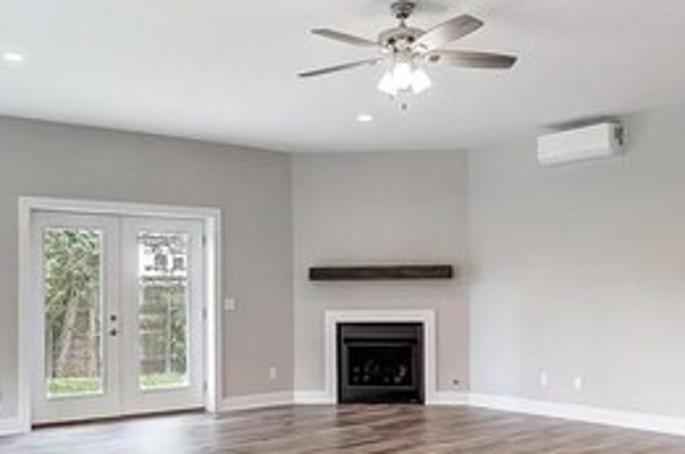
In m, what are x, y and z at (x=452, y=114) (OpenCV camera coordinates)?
(0.96, -0.95, 6.57)

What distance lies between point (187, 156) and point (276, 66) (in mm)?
2651

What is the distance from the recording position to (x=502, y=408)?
7.54 meters

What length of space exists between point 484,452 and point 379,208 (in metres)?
3.40

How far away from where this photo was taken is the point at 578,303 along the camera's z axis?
23.1 feet

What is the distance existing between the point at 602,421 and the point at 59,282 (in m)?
5.21

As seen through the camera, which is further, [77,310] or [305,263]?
[305,263]

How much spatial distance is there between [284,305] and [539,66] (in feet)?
13.0

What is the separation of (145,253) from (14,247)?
4.24ft

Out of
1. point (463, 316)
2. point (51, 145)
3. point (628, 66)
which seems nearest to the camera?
point (628, 66)

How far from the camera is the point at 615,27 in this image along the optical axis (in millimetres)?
4482

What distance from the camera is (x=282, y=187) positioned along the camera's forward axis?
26.8 ft

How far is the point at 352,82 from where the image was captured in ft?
18.2

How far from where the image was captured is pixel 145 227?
291 inches

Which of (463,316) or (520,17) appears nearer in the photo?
(520,17)

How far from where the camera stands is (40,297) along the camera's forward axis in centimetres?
667

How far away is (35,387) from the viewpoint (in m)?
6.58

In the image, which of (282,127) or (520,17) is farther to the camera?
(282,127)

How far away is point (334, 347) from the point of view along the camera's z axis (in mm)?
8026

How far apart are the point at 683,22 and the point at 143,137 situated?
4.85 m

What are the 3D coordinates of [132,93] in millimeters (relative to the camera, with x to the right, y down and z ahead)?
(-1611, -998, 5815)

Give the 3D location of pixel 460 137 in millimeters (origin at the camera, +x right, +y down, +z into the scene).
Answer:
(1194, -867, 7589)

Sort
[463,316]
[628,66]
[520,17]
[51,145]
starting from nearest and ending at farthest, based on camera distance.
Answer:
[520,17] → [628,66] → [51,145] → [463,316]
